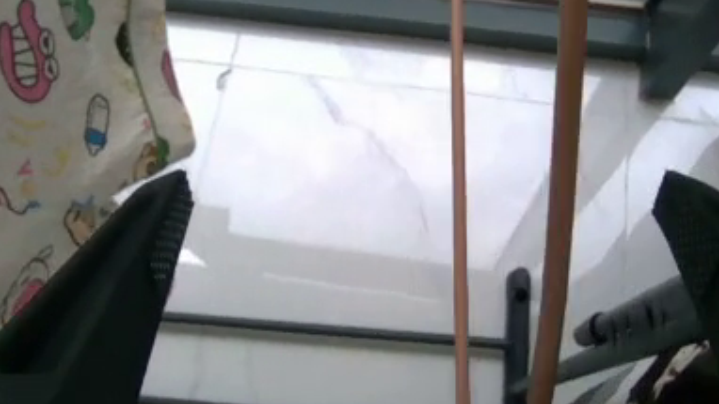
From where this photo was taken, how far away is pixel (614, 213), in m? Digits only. 1.148
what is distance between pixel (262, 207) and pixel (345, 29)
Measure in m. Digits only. 0.447
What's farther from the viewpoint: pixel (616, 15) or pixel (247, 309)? pixel (616, 15)
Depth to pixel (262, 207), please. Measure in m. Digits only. 1.163
